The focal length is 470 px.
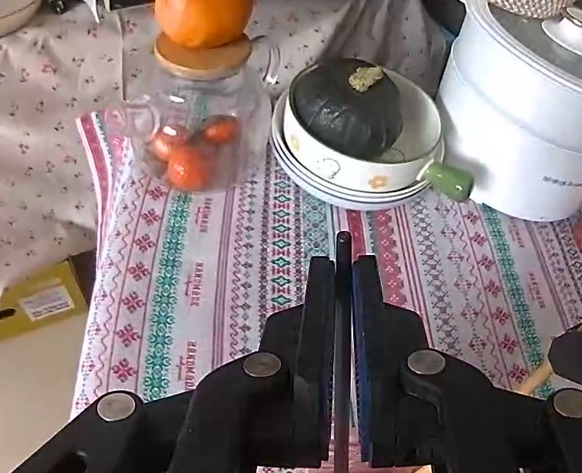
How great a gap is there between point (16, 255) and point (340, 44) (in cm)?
53.7

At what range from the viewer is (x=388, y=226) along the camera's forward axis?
44.5 centimetres

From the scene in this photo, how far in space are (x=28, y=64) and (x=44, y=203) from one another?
8.11 inches

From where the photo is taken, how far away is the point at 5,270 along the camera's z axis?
0.512 m

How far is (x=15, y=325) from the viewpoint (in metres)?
0.606

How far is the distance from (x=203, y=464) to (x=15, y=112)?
0.524m

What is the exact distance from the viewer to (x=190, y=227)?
1.351 feet

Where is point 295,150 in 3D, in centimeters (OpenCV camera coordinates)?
(0.4, -7.8, 42.2)

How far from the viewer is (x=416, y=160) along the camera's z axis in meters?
0.396

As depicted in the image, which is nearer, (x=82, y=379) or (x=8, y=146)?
(x=82, y=379)

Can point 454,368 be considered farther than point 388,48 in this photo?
No

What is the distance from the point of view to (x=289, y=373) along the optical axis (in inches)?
3.22

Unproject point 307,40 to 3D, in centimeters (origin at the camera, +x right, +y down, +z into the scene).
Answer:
(2.0, -26.8, 60.8)

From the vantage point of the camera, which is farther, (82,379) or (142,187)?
(142,187)

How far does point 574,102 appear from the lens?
0.334m

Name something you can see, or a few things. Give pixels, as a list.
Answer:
- dark wooden chopstick [342,400]

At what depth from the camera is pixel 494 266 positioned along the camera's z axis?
1.408 ft

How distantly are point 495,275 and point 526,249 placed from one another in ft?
0.188
